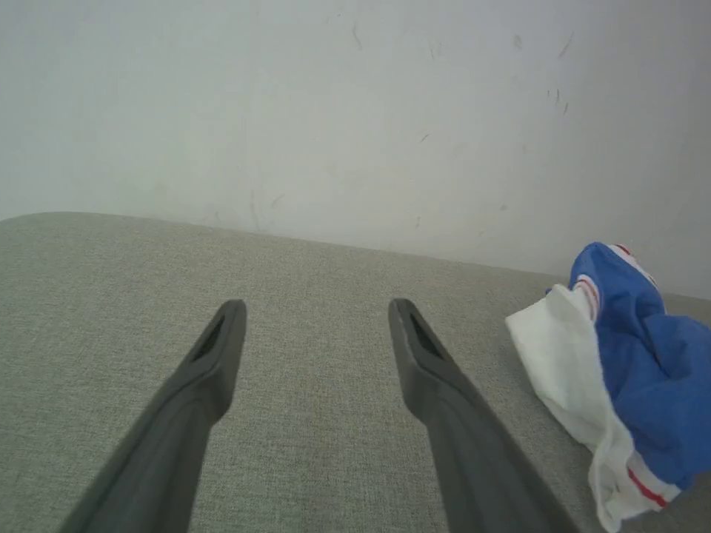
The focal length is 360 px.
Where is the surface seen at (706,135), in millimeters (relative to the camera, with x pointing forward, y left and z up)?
(533, -507, 190)

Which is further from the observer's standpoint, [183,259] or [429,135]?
[429,135]

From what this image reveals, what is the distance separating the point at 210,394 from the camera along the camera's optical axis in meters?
0.08

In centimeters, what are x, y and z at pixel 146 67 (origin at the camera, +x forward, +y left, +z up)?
(44.6, 27.2, 25.9)

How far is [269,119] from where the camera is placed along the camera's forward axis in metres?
0.49

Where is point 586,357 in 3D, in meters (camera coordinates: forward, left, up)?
(0.223, -0.135, -0.054)

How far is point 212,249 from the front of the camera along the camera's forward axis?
0.38 m

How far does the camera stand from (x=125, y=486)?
5.1 centimetres

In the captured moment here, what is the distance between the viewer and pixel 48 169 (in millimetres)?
509

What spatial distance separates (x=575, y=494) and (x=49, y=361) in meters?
0.33

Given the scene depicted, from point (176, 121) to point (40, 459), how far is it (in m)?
0.44

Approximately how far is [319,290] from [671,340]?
0.26 m

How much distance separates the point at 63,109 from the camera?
1.524 feet

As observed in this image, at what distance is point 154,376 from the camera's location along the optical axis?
226mm

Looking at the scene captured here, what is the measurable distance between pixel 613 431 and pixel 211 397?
0.742ft

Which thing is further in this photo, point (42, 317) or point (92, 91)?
point (92, 91)

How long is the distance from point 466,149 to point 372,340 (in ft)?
1.17

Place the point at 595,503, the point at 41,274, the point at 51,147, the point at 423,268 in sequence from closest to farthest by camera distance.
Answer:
the point at 595,503, the point at 41,274, the point at 423,268, the point at 51,147

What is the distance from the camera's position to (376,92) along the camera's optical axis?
48.2cm

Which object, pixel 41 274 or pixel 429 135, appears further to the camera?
pixel 429 135

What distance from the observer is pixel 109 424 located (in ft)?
0.64

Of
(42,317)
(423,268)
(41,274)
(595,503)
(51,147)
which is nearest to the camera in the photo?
(595,503)

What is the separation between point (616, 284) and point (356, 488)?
9.26 inches
